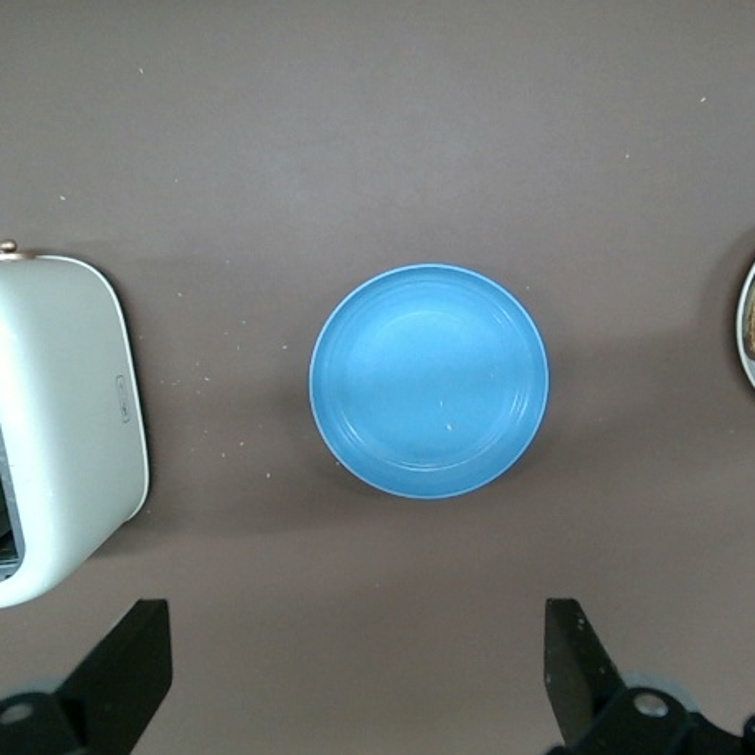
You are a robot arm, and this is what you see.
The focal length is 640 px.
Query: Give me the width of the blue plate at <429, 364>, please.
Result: 7.8 inches
